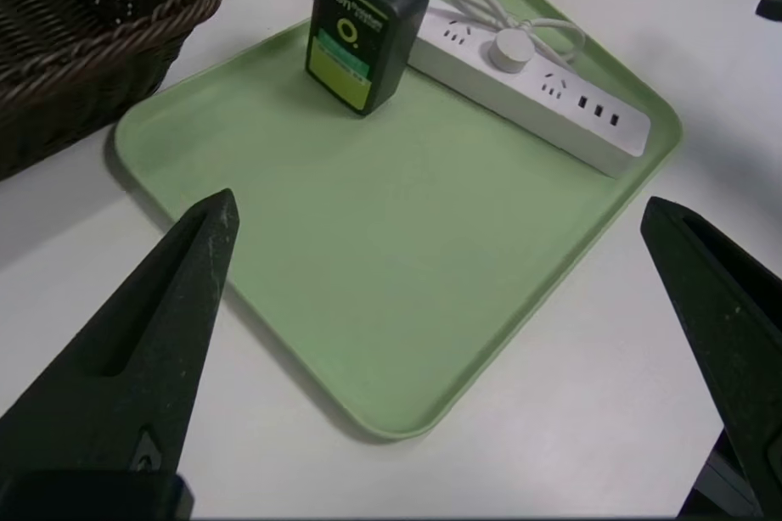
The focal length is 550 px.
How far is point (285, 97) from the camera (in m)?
0.389
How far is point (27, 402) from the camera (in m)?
0.069
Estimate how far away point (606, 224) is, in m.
0.400
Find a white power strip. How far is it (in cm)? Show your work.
Position in the image: (533, 89)
Edges: (512, 120), (546, 59)
Size in pixels = √((546 - 512)² + (120 - 59)²) = 70 px
Physical size ≈ 5.5 cm
Distance = focal length · physical size / size in pixels = 550 · 5.5 / 70 = 43.2 cm
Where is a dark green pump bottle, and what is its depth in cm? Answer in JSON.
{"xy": [364, 25], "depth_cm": 32.9}
